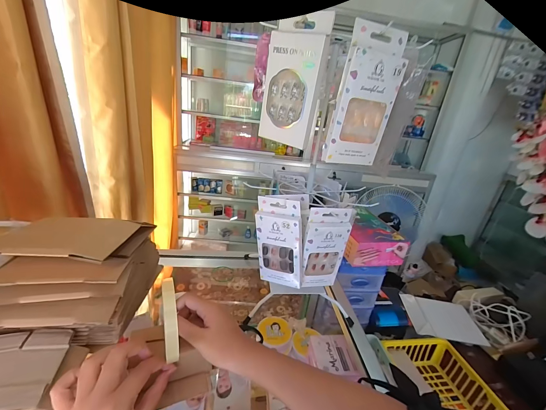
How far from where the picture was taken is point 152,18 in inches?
44.71

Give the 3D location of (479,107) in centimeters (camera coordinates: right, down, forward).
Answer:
(163.0, -76.8, 201.0)

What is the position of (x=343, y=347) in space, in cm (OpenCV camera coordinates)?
(13.2, 26.6, 46.9)

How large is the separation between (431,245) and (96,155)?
2.663 meters

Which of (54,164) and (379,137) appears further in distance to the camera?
(54,164)

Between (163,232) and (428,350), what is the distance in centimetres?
146.2

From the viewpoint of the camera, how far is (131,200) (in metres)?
1.155

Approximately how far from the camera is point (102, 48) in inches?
34.31

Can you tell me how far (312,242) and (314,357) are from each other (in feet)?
0.780

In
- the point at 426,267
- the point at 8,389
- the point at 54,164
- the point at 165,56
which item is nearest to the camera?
the point at 8,389

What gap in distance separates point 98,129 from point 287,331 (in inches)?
38.71

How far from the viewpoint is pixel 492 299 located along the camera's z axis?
86.1 centimetres

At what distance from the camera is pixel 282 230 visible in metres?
0.365

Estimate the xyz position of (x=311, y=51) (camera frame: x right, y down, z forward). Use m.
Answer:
(0.041, -0.160, 0.268)

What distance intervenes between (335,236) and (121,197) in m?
1.038

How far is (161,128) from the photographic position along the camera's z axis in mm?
1380

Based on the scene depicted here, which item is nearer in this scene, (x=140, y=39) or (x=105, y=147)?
(x=105, y=147)

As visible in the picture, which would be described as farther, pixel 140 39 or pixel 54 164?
pixel 140 39

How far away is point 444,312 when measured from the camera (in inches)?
30.36

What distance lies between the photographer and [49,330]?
0.342 metres

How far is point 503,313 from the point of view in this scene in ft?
2.453

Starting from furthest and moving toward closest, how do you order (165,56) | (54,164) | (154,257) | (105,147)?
1. (165,56)
2. (105,147)
3. (54,164)
4. (154,257)

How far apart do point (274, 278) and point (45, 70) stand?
75.2 cm
